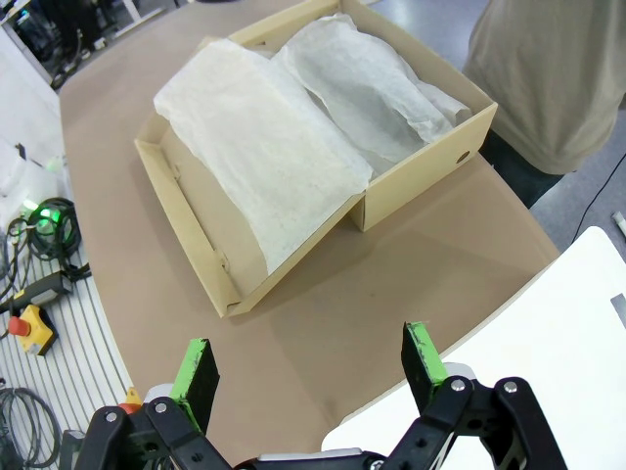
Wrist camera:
### Does the spot at pixel (594, 367) or the spot at pixel (456, 185) sit farther from the camera?
spot at pixel (456, 185)

### Does the spot at pixel (301, 94) or the spot at pixel (257, 245) sit farther from the camera?
spot at pixel (257, 245)

### Does the spot at pixel (495, 248) or the spot at pixel (340, 172) sit farther from the camera?
spot at pixel (495, 248)

